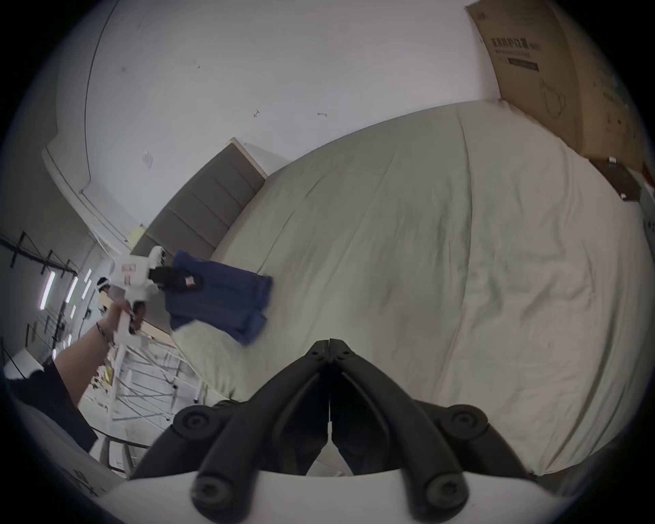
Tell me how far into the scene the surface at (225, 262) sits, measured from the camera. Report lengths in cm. 69 cm.
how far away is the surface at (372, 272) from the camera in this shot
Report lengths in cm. 31 cm.
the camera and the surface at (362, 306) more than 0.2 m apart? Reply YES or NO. YES.
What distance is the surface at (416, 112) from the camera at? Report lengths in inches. 26 in.
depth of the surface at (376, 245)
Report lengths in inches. 13 in.
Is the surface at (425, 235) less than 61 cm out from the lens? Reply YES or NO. YES.
